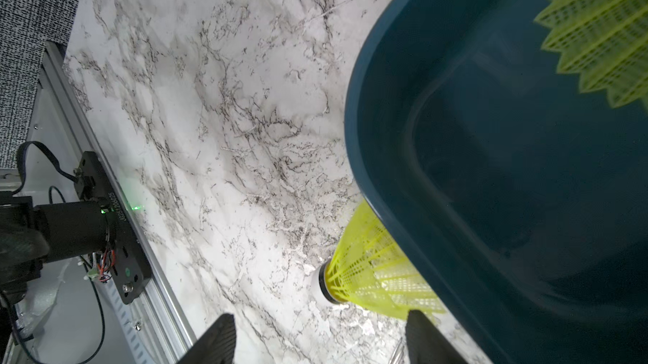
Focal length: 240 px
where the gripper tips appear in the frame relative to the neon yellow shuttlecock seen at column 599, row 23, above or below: below
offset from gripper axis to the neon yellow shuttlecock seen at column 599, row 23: 12.0 cm right, 10.2 cm up
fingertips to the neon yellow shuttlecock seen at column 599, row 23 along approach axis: 6.2 cm
